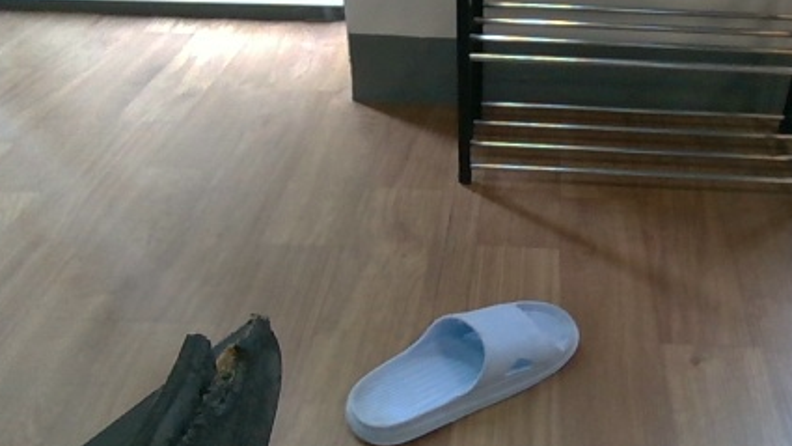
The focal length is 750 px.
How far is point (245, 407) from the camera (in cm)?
8.6
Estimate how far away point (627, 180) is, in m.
1.049
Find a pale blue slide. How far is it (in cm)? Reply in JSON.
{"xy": [477, 357], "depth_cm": 74.4}
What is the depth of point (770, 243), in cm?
93.1
